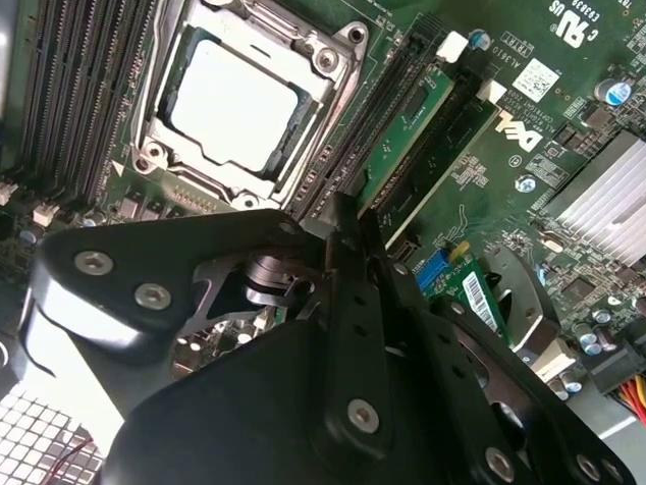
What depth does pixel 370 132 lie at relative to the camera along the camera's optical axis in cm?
16.6

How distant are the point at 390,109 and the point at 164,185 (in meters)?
0.109

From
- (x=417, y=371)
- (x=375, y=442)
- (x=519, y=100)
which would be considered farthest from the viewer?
(x=519, y=100)

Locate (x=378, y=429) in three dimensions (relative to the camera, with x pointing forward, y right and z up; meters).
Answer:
(0.066, 0.009, -0.031)

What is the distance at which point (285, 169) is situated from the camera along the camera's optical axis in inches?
6.91

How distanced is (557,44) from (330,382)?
0.484 feet

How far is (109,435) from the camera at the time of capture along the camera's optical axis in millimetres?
67

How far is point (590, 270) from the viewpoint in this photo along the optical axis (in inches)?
7.55

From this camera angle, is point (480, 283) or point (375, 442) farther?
point (480, 283)

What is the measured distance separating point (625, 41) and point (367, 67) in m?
0.091

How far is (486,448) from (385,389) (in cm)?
1.9

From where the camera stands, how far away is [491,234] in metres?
0.187

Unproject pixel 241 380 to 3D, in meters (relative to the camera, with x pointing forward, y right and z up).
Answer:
(0.070, -0.014, -0.024)

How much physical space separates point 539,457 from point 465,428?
26 millimetres

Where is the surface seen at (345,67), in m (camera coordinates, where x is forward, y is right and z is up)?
(0.151, 0.009, 0.066)

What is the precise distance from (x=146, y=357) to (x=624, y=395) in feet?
0.737

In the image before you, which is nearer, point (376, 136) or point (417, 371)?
point (417, 371)

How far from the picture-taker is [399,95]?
0.515 ft

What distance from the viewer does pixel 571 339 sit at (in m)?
0.212

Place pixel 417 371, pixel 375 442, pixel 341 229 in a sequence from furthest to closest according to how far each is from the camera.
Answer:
pixel 341 229 > pixel 417 371 > pixel 375 442

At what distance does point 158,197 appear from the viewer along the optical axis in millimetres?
193

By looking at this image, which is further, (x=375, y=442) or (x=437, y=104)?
(x=437, y=104)

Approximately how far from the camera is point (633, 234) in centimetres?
16.8
